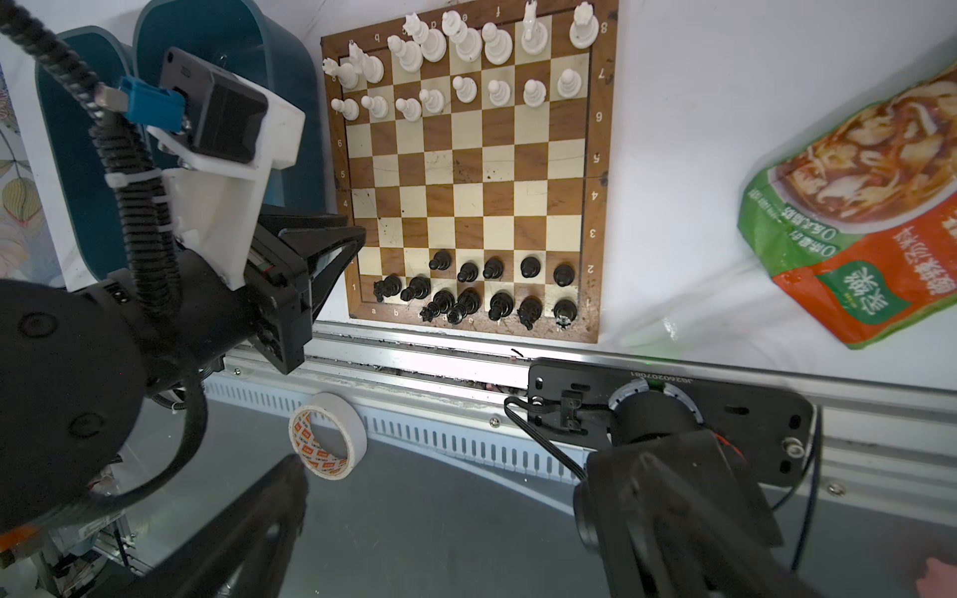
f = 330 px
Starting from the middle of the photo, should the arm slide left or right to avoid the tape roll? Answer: right
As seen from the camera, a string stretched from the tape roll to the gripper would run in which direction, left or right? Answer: right
